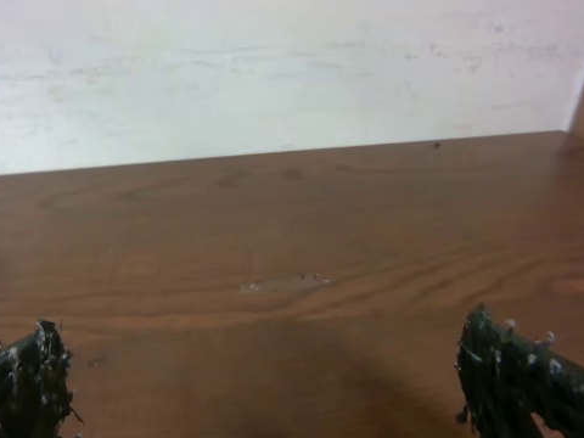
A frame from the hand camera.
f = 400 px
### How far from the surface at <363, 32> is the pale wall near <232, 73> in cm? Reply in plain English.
The direct distance between the pale wall near <232, 73> and the surface at <363, 32> works out to 18.9 centimetres.

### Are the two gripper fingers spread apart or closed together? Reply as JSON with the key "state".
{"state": "spread apart"}

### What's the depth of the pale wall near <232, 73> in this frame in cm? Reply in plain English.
From the look of it, the pale wall near <232, 73> is 55.1 centimetres from the camera.

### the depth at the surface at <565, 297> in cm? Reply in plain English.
Relative to the camera, the surface at <565, 297> sits at a depth of 34.8 centimetres.

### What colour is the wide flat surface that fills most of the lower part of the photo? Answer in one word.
Brown

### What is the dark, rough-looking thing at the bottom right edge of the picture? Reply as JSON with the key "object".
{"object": "gripper finger"}

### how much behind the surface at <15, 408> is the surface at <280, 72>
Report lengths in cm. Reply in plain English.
Depth-wise, the surface at <280, 72> exceeds the surface at <15, 408> by 48.9 centimetres.

